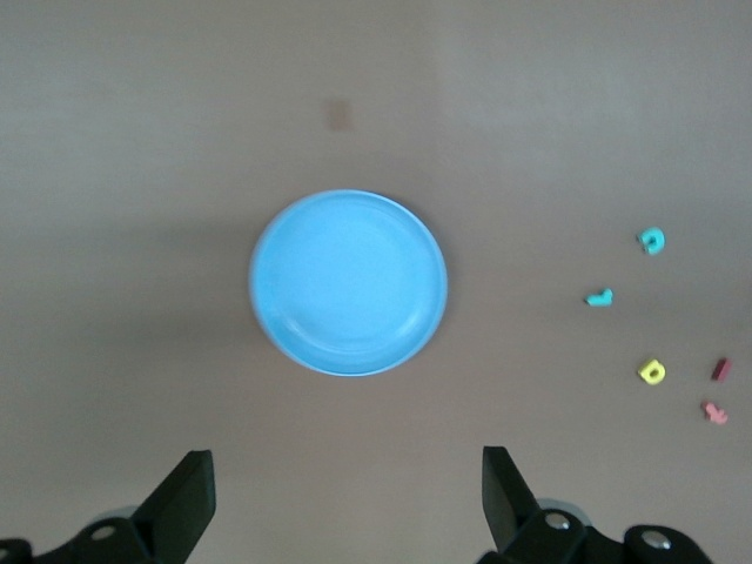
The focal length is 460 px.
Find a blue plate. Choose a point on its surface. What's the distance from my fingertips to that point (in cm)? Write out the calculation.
Where the fingertips would meet: pixel (351, 459), depth ≈ 16.4 cm
Blue plate: pixel (348, 282), depth ≈ 48.9 cm
Forward = object depth - fingertip depth = 48.9 - 16.4 = 32.5 cm
Right of the fingertips ≈ -2.3 cm
Down from the fingertips ≈ -6.7 cm
Distance = √(forward² + right² + down²) = √(32.5² + (-2.3)² + (-6.7)²) = 33.3 cm
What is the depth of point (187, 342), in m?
0.505
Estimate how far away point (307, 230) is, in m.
0.473
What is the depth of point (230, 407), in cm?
52.7
